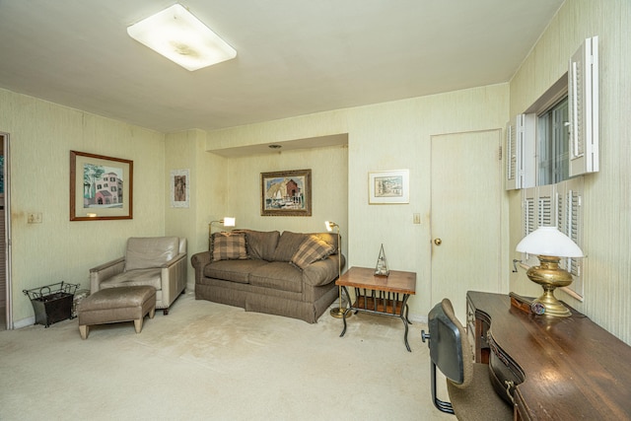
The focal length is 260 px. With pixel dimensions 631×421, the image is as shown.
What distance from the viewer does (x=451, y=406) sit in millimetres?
1163

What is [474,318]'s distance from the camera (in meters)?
1.67

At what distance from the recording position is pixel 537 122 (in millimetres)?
2154

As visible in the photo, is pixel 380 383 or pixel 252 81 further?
pixel 252 81

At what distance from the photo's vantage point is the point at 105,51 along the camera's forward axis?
202 cm

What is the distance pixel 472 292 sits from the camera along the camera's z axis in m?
1.87

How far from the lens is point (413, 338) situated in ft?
8.30

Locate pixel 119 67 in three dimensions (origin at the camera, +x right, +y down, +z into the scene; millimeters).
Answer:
(-1714, -1252, 2248)

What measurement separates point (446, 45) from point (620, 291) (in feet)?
6.17

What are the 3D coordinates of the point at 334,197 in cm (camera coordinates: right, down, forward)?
(29, -20, 391)

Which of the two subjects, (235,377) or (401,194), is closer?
(235,377)

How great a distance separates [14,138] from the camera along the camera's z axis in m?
2.76

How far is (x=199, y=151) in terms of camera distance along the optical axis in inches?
161

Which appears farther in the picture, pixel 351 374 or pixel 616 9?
pixel 351 374

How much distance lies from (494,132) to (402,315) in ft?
6.83

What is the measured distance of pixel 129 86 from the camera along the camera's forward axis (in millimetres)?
2605

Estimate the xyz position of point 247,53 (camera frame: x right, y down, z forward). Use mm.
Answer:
(-544, -1263, 2068)

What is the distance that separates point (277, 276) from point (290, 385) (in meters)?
1.35

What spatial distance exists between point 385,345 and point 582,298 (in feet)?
4.96

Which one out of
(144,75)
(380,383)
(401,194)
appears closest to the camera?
(380,383)

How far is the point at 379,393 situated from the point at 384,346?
632 millimetres

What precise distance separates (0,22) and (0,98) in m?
1.56

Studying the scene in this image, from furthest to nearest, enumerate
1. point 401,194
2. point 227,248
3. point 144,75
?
point 227,248 → point 401,194 → point 144,75
